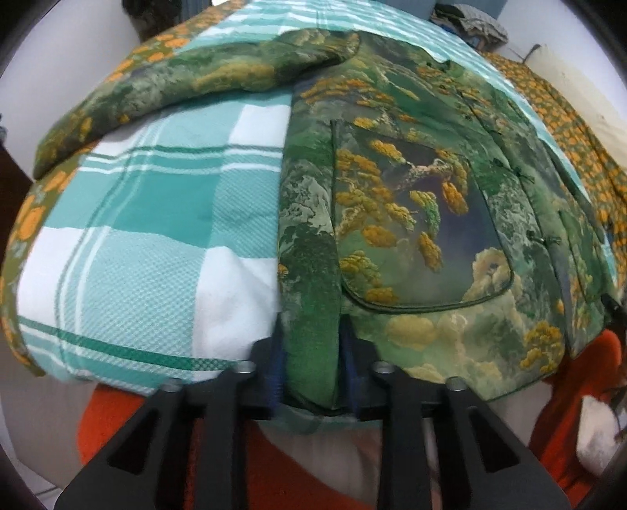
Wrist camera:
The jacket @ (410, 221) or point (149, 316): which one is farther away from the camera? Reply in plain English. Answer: The jacket @ (410, 221) is deeper.
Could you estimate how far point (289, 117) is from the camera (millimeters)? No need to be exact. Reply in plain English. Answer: Close to 187 mm.
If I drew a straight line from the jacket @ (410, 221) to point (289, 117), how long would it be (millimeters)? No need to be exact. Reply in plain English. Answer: Close to 138 mm.
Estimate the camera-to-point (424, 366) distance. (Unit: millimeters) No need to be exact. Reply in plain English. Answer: Looks like 108 mm.
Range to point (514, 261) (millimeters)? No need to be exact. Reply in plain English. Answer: Around 137 mm.
